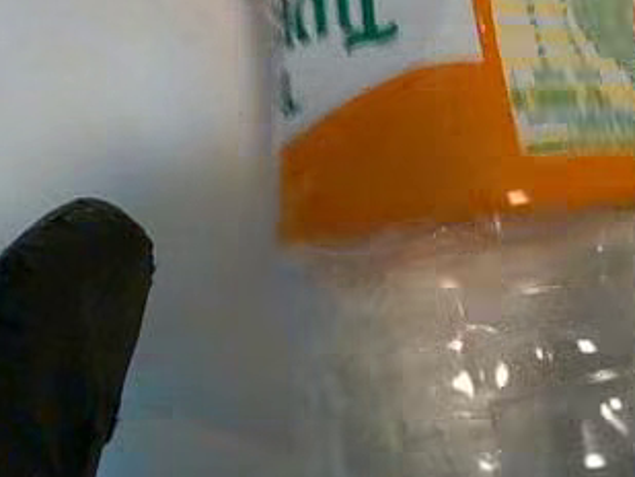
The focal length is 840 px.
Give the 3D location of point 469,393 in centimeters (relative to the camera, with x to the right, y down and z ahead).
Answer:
(1.9, 1.9, 10.6)

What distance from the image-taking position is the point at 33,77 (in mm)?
138

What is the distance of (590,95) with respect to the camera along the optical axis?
101mm

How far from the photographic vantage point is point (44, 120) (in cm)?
13.7

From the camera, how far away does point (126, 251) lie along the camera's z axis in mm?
97

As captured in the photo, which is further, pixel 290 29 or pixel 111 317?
pixel 290 29

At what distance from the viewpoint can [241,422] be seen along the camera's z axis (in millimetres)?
118

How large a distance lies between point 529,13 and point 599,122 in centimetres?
1.6

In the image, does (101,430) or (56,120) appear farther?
(56,120)

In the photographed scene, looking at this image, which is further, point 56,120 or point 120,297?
point 56,120

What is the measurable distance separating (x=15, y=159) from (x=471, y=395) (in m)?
0.081

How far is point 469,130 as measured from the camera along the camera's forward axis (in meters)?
0.094

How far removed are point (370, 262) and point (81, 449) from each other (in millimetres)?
44

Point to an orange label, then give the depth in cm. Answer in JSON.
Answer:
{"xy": [442, 46], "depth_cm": 9.7}

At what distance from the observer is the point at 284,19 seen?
11.3cm

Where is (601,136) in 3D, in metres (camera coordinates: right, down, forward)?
(0.035, -0.012, 0.099)

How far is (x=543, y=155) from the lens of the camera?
0.095 meters

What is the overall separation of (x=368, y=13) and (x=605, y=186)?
35 mm
